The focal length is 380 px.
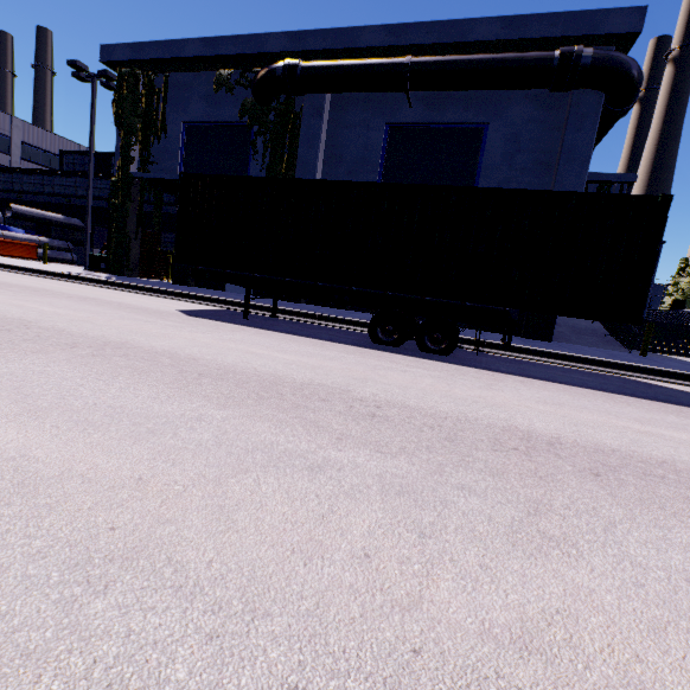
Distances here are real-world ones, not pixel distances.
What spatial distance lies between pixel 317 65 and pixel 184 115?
765 centimetres

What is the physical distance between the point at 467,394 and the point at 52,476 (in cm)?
436

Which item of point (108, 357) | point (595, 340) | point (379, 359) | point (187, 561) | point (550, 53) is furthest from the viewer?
point (595, 340)

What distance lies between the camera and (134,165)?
18874mm

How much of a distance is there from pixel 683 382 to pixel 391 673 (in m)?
11.1

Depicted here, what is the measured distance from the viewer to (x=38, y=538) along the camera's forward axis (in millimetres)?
1472

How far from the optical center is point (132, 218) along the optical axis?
19275 millimetres

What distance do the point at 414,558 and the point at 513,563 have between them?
1.55 feet

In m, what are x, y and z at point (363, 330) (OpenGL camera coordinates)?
(0.53, 0.43, -11.04)

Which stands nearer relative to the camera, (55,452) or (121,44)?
(55,452)

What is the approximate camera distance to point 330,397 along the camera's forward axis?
155 inches

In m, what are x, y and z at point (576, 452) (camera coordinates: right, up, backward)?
(2.03, -0.94, -3.35)

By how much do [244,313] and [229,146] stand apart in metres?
11.6

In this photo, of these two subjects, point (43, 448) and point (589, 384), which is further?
point (589, 384)

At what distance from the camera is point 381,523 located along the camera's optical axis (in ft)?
6.23

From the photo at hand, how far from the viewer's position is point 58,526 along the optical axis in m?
1.55

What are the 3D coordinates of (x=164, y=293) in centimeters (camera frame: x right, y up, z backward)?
(-646, 183, -1345)

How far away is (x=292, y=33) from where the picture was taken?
1495 cm

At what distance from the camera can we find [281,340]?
23.8ft

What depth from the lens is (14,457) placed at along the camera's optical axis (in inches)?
79.2

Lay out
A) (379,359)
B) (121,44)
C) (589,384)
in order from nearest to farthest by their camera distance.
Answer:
1. (379,359)
2. (589,384)
3. (121,44)

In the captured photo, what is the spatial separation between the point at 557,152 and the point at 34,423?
1661 centimetres

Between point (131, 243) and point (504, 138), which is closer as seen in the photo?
point (504, 138)
